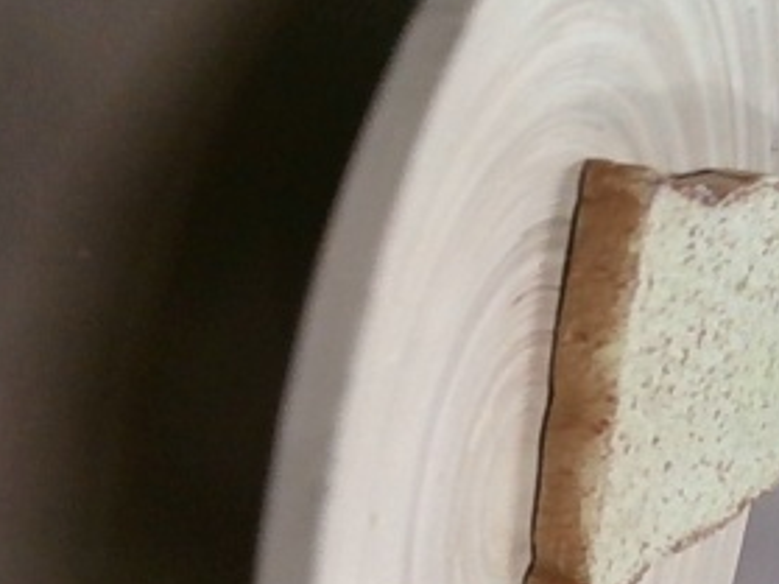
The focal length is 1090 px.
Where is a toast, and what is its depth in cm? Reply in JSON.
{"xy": [696, 400], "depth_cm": 28.8}
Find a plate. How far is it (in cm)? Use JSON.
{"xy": [473, 191], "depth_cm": 19.9}
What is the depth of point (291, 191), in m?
0.201
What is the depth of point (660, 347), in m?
0.260
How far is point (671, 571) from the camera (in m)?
0.350
